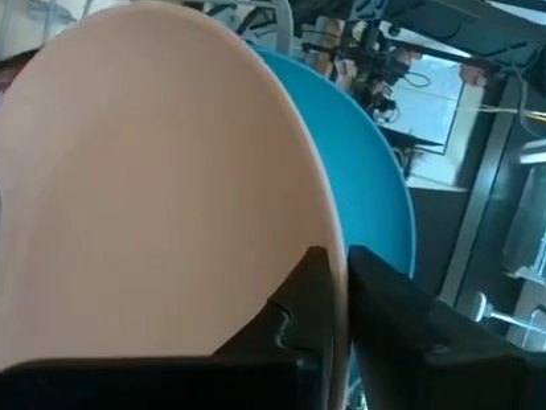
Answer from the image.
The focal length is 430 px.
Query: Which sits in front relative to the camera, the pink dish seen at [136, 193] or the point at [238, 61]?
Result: The point at [238, 61].
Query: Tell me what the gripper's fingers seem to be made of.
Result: They seem to be made of black plastic.
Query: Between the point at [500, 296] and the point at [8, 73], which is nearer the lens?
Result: The point at [8, 73].
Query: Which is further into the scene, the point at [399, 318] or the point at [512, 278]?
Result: The point at [512, 278].
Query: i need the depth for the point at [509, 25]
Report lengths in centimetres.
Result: 35.8 cm.
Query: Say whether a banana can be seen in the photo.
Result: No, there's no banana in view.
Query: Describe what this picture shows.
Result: A black gripper holds the rim of a pale pink dish, with a blue dish behind it and a cluttered area with wires and a bright screen or panel in the background.
